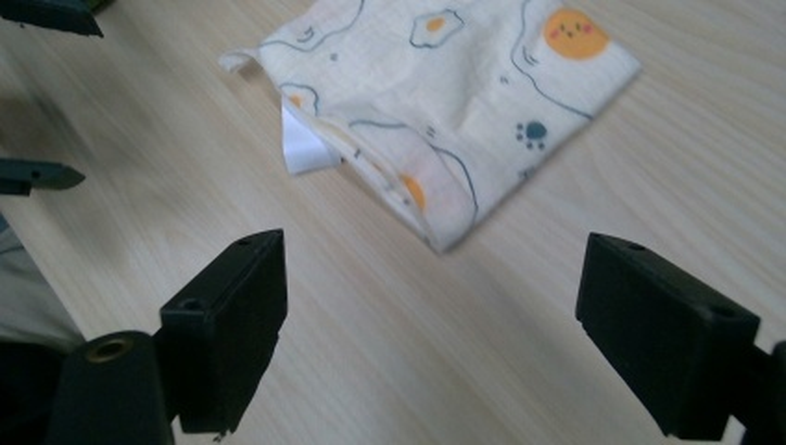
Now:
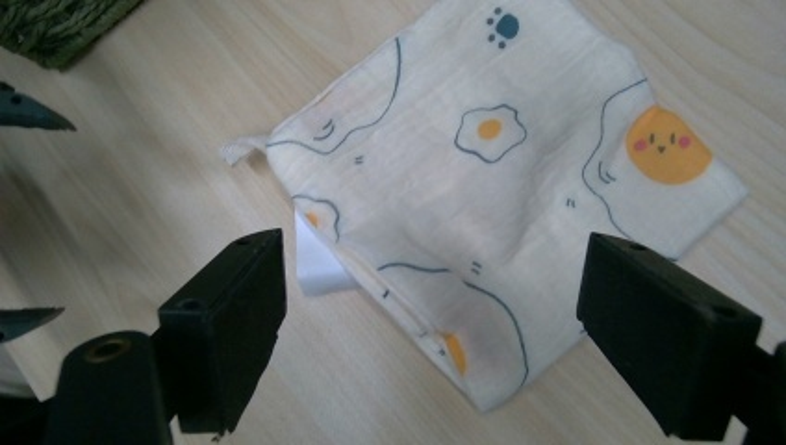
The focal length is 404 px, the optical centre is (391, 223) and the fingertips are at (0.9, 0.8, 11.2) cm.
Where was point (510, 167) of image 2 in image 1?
[452, 49]
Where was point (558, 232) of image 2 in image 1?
[496, 102]
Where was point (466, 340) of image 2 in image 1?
[423, 179]
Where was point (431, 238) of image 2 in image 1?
[393, 109]
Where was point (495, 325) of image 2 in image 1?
[448, 169]
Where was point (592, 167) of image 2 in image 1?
[518, 52]
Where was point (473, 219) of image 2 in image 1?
[426, 93]
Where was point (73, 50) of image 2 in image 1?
[98, 0]
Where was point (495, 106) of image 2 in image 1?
[441, 12]
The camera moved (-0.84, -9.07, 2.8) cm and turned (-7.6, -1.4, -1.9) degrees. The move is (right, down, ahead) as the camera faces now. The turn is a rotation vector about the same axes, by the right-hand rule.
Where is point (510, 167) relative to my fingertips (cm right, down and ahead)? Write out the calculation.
Match in image 1: (452, 49)
Lens distortion: small
With the camera's turn undone = (452, 49) rotated by (7.6, 1.4, 1.9) degrees = (474, -17)
Disparity in y = -17 - 167 = -184 px
Pixels from centre = -17 - 223 = -240 px
Depth = (focal length * move down - pixels from centre * move ahead) / disparity = (404 * (-9.07) - (-240) * 2.8) / (-184) = (-3664.28 - (-672)) / (-184) = -2992.28 / (-184) = 16.3 cm
Right of the camera = (x - centre x) * depth / focal length = (510 - 391) * 16.3 / 404 = 4.8 cm
Down from the camera = (y - centre y) * depth / focal length = (167 - 223) * 16.3 / 404 = -2.3 cm
Offset = (right, down, depth) - fingertips = (4.8, -2.3, 16.3) - (0.9, 0.8, 11.2) = (3.9, -3.1, 5.1) cm
Between the fingers? no
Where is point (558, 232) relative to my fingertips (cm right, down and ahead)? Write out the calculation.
Match in image 1: (496, 102)
Lens distortion: small
With the camera's turn undone = (496, 102) rotated by (7.6, 1.4, 1.9) degrees = (517, 44)
Disparity in y = 44 - 232 = -188 px
Pixels from centre = 44 - 223 = -179 px
Depth = (focal length * move down - pixels from centre * move ahead) / disparity = (404 * (-9.07) - (-179) * 2.8) / (-188) = (-3664.28 - (-501.2)) / (-188) = -3163.08 / (-188) = 16.8 cm
Right of the camera = (x - centre x) * depth / focal length = (558 - 391) * 16.8 / 404 = 6.9 cm
Down from the camera = (y - centre y) * depth / focal length = (232 - 223) * 16.8 / 404 = 0.4 cm
Offset = (right, down, depth) - fingertips = (6.9, 0.4, 16.8) - (0.9, 0.8, 11.2) = (6.0, -0.4, 5.6) cm
Between the fingers? no
